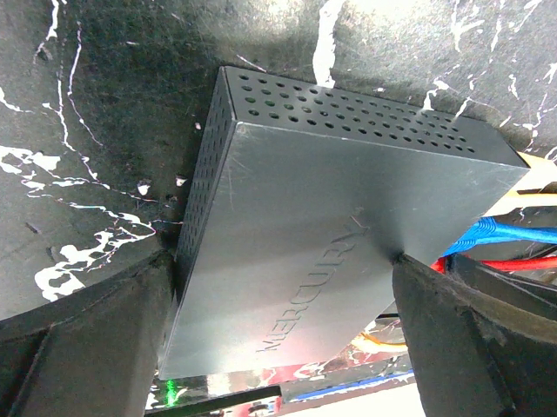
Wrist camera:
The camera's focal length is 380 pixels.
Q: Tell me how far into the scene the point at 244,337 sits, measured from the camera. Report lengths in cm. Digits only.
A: 16.9
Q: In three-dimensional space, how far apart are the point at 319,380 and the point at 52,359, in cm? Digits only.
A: 33.1
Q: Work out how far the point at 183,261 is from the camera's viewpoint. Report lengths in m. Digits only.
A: 0.135
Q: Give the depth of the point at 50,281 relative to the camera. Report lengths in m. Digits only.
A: 0.151
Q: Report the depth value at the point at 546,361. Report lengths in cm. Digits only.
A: 5.9
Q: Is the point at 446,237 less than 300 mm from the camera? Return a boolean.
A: True
